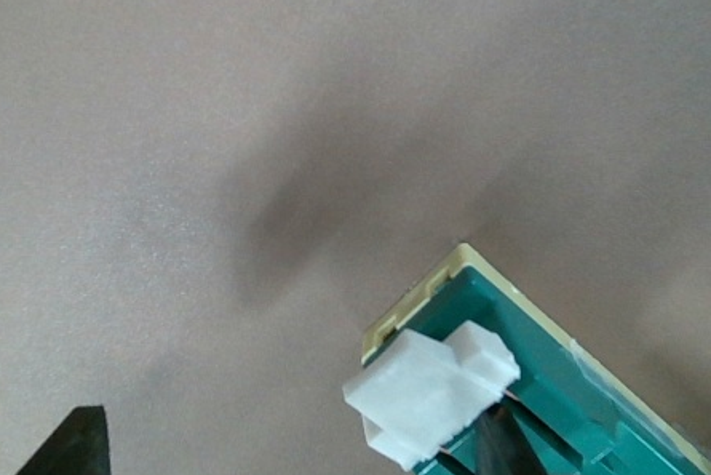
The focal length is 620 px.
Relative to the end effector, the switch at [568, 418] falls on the right.
